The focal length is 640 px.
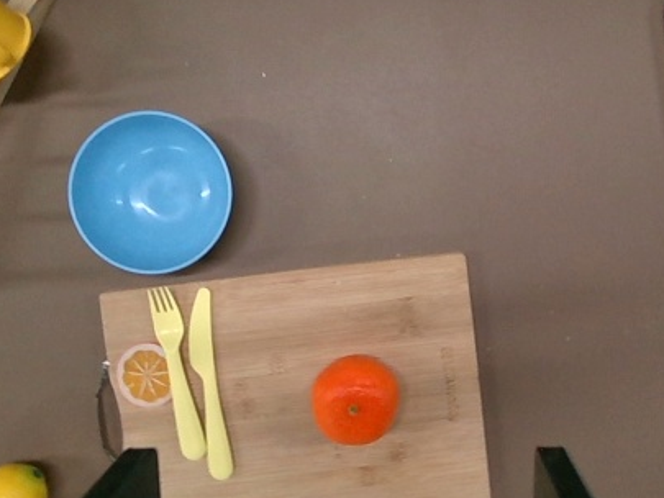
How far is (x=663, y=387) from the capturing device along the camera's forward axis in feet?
1.88

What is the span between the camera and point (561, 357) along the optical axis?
1.889 ft

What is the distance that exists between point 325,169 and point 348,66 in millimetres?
96

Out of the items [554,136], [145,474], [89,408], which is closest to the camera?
[145,474]

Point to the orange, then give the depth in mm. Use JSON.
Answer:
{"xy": [354, 398], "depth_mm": 522}

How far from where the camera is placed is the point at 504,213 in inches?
22.43

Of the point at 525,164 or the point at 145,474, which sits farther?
the point at 525,164

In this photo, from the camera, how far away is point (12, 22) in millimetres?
509

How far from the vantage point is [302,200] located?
1.906 ft

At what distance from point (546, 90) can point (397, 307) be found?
9.41 inches

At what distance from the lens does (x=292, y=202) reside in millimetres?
582

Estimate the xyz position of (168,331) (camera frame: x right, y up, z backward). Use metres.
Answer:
(-0.143, -0.073, -0.579)

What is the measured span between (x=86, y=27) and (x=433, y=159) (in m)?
0.34

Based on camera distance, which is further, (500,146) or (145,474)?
(500,146)

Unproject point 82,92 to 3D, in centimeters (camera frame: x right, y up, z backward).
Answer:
(-22.3, 14.1, -58.6)

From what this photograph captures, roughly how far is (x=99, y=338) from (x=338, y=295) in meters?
0.22

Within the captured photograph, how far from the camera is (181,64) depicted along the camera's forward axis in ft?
1.90

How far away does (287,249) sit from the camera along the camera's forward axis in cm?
58.5
